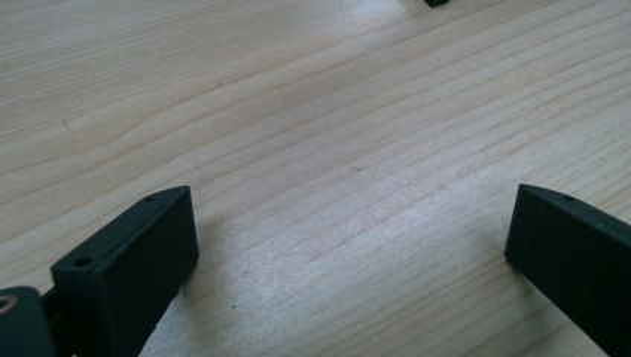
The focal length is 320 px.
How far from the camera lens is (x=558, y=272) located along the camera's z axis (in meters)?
0.080

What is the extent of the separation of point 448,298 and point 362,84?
0.342ft

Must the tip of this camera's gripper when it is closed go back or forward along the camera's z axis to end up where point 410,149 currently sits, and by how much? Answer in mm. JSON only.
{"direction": "forward", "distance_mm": 32}

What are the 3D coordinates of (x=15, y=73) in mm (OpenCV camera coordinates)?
(-156, -55, 167)

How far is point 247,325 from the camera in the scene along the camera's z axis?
0.377 ft

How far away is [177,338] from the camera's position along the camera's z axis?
0.113m

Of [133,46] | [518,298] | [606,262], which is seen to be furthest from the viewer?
[133,46]

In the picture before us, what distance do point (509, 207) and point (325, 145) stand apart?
8.2 cm

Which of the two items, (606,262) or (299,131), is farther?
(299,131)

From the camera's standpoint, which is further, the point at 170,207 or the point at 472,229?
the point at 472,229

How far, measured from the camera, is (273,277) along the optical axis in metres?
0.122

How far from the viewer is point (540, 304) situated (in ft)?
0.384

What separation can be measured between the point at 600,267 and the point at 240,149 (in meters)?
0.126

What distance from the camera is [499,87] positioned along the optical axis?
0.160 metres

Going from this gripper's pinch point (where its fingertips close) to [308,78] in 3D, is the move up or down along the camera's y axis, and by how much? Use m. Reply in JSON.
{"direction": "up", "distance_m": 0.058}

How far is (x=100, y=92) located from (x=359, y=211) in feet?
0.461

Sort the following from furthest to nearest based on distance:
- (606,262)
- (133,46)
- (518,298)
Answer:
(133,46), (518,298), (606,262)

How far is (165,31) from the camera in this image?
0.586 feet

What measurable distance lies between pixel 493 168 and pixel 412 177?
0.119 ft

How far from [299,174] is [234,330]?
6.5 cm

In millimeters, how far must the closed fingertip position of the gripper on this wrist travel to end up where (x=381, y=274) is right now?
34

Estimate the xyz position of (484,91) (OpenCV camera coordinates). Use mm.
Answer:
(84, -43, 159)

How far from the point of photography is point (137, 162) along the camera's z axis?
0.143 meters

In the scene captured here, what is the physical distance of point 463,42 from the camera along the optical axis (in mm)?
174

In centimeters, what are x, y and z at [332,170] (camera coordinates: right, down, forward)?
(0.7, -0.4, 14.1)

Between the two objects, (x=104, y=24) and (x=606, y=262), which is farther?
(x=104, y=24)

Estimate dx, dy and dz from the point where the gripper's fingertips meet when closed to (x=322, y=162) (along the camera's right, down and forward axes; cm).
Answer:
(-0.7, -1.4, 2.9)
